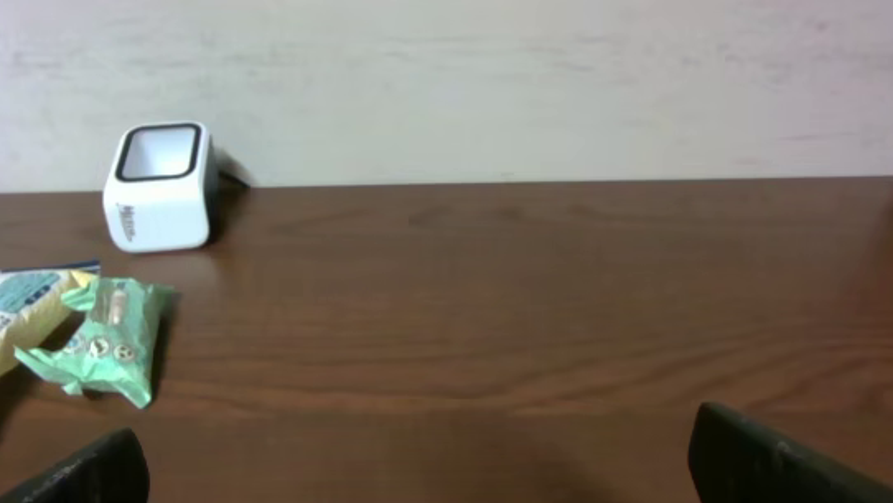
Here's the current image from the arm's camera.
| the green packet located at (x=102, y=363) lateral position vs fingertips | left 18.5 centimetres |
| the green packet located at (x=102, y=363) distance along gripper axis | 19.9 centimetres |
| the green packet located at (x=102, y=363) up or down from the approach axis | down |
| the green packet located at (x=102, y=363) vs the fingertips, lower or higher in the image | higher |
